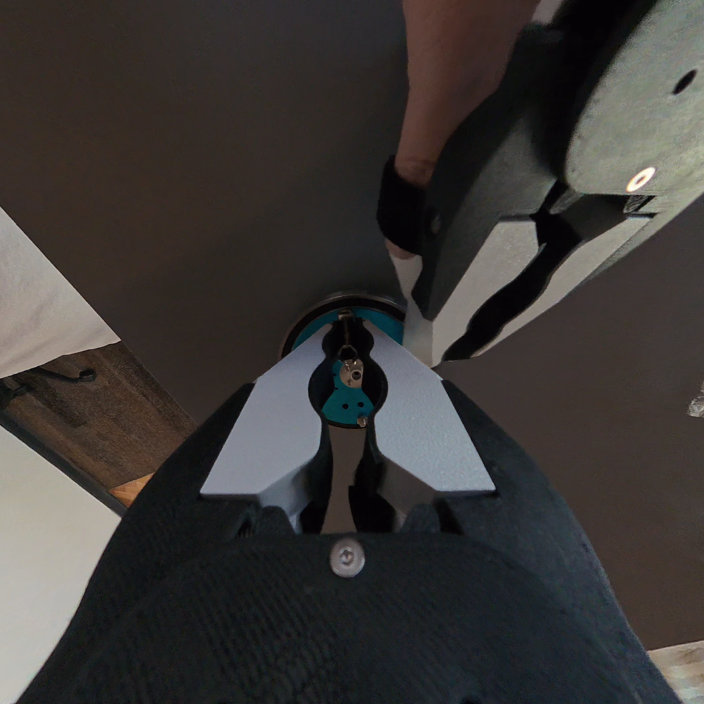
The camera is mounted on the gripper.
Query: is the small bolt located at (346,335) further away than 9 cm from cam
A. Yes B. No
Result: A
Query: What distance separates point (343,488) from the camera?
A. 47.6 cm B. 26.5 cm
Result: B
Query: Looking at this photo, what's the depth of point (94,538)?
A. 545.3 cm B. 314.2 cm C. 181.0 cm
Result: C
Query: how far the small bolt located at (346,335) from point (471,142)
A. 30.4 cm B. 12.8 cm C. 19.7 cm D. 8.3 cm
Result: D
